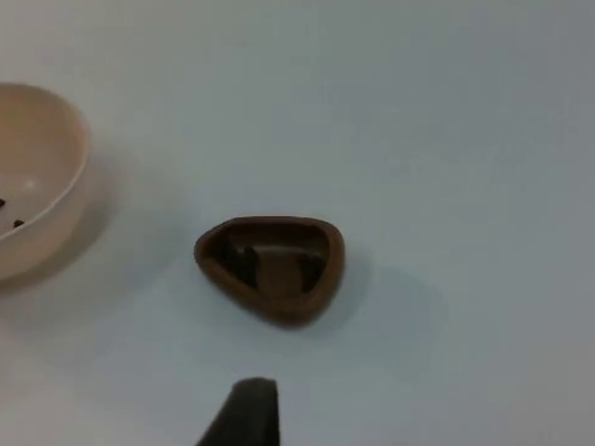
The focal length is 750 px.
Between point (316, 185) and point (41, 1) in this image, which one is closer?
point (316, 185)

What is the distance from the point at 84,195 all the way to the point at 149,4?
0.923 ft

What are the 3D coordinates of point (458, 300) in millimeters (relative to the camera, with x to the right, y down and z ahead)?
(99, 48, 460)

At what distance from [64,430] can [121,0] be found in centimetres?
41.8

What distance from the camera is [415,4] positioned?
2.195ft

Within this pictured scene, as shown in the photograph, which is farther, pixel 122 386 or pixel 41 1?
pixel 41 1

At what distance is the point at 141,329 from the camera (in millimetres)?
457

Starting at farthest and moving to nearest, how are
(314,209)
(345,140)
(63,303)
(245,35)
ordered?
1. (245,35)
2. (345,140)
3. (314,209)
4. (63,303)

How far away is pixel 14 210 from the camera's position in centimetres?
52.3

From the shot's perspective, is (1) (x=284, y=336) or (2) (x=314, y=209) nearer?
(1) (x=284, y=336)

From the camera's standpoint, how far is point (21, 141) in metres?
0.53

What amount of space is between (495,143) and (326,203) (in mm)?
136

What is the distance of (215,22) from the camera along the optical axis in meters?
0.66

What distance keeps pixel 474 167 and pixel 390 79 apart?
0.11 m

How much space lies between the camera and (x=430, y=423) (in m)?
0.41

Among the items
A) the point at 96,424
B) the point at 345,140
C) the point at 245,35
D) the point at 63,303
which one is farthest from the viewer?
the point at 245,35

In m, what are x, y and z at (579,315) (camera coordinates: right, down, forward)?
(0.168, 0.055, 0.449)

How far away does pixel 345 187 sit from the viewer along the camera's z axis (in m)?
0.53

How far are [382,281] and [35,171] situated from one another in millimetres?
255

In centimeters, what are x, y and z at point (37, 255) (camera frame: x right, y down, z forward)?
(-15.5, 1.9, 45.3)

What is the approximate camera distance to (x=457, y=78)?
0.60 meters

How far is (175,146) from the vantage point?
0.56m

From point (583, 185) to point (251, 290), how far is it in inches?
9.61
